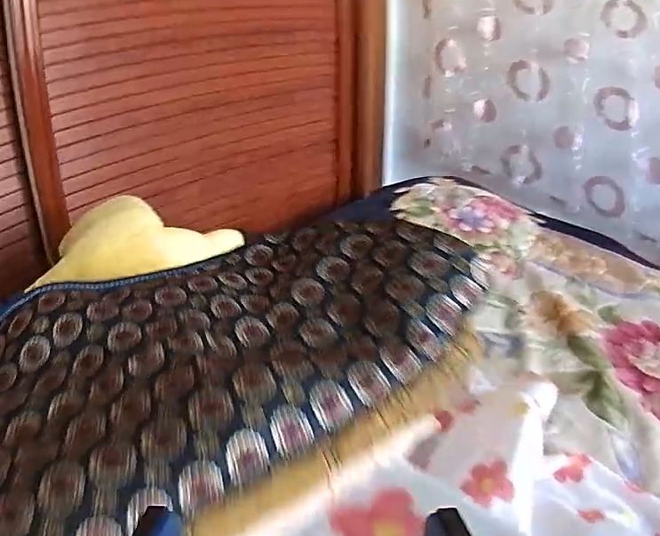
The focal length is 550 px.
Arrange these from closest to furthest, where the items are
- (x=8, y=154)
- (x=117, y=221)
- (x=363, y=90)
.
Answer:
(x=117, y=221), (x=8, y=154), (x=363, y=90)

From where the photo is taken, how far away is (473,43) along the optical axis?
186.6 cm

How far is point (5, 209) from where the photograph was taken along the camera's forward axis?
0.69 metres

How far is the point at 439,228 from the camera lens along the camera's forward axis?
108.1cm

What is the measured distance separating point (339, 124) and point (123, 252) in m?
0.78

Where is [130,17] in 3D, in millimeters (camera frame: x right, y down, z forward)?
(-286, -391, 754)

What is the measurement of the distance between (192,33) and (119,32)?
0.14 meters

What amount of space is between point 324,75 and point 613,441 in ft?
2.90

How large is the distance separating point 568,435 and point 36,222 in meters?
0.76

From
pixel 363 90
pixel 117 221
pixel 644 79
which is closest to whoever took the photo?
pixel 117 221

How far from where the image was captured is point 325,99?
3.795 feet

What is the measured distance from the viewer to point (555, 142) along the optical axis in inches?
70.44

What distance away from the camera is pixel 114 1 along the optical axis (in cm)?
71.9

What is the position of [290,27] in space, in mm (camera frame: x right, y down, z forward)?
(-70, -471, 1020)

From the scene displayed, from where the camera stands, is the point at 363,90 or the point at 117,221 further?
the point at 363,90

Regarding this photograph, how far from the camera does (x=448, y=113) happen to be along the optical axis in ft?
6.66

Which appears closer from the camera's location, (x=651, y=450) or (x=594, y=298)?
(x=651, y=450)

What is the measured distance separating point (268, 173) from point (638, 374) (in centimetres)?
74.8

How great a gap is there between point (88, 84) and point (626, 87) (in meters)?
1.56

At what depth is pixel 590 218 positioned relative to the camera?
177.7cm

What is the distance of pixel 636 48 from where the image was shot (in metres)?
1.50

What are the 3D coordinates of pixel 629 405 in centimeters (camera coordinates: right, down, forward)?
(39.0, 15.9, 64.1)

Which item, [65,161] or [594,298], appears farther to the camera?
[594,298]
